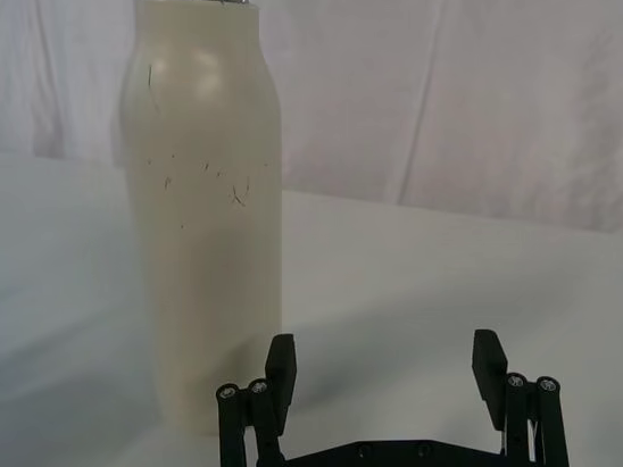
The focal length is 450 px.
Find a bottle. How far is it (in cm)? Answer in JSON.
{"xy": [200, 109], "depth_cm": 16.4}
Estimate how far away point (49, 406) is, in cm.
23.6
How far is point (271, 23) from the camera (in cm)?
54.1
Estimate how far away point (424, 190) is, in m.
0.572
